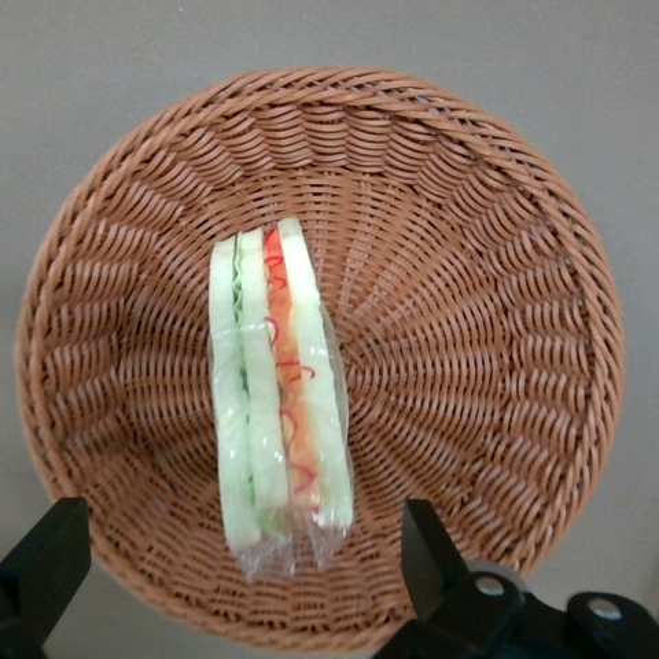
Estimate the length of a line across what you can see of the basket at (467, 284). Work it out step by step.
Real size ≈ 28.8 cm
Edge pixels: (48, 490), (586, 218)
Apparent size = sqrt((586 - 48)^2 + (490 - 218)^2) = 603 px
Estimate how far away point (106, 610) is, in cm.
34.0
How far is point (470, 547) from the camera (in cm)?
28.8
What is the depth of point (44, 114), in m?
0.286
